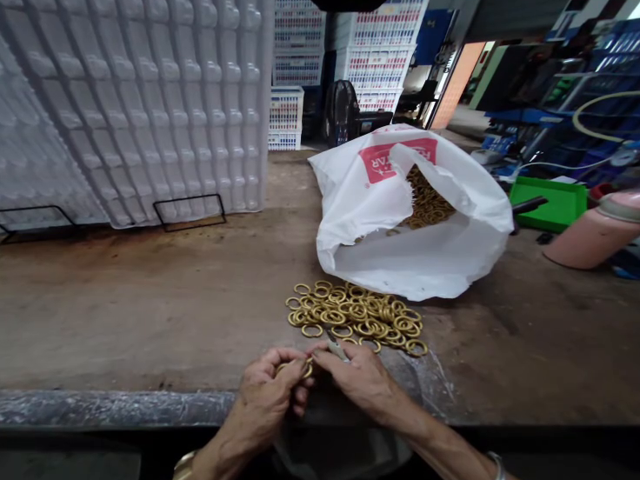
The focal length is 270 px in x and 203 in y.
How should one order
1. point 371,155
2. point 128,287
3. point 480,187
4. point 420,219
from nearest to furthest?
point 128,287 < point 480,187 < point 371,155 < point 420,219

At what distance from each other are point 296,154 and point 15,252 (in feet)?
3.272

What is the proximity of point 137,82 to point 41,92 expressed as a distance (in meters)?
0.131

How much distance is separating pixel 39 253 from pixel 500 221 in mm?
899

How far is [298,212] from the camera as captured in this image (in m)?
0.715

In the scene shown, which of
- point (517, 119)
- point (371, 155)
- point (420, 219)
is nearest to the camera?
point (371, 155)

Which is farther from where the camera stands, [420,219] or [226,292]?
[420,219]

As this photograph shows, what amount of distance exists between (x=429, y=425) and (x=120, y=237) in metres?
0.668

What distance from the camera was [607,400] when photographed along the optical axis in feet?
1.251

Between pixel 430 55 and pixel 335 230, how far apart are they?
388.7 cm

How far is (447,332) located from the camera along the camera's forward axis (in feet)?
1.436

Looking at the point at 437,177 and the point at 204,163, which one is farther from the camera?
the point at 204,163

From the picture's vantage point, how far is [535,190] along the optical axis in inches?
32.25

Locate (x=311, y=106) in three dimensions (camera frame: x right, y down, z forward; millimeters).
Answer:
(-129, -2202, 3348)

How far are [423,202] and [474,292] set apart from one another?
0.347 m

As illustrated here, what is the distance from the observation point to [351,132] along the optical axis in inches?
51.12

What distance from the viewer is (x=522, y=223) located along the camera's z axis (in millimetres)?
741

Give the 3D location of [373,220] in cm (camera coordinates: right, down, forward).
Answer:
(8.7, -4.4, 48.5)

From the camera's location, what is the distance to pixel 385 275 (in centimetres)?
52.1

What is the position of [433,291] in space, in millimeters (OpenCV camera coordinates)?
(182, 113, 486)

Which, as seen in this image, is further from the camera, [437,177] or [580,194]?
[580,194]

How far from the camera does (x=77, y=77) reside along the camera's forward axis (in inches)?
13.01

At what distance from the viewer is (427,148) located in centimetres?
58.3
